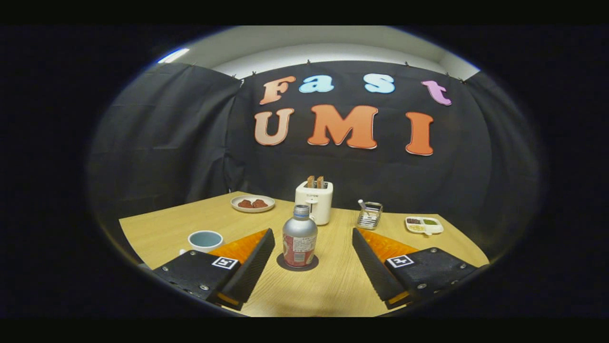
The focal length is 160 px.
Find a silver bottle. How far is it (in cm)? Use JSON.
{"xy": [299, 237], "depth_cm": 26.5}
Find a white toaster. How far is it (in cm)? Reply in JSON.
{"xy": [315, 200], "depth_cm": 53.1}
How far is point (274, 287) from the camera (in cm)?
23.6
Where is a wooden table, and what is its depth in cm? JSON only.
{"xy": [333, 286], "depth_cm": 24.5}
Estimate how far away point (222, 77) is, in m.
0.765
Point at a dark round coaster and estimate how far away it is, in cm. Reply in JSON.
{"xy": [298, 268], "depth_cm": 30.3}
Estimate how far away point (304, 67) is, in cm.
74.3
